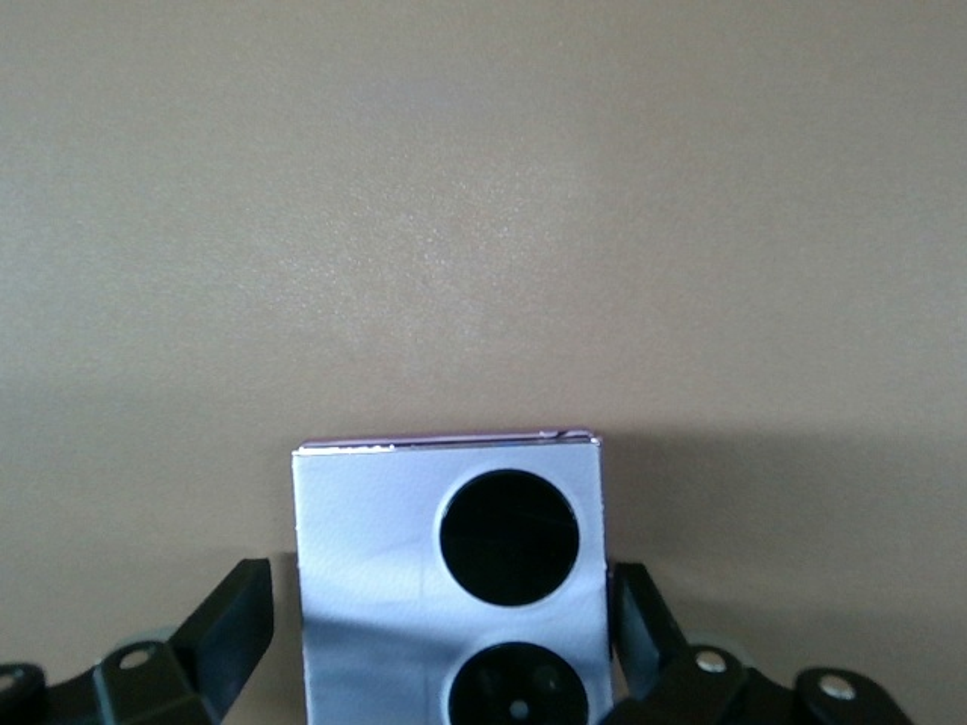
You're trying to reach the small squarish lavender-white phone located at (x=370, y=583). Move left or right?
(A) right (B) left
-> (B)
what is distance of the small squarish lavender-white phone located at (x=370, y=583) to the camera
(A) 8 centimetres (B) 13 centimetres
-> (B)
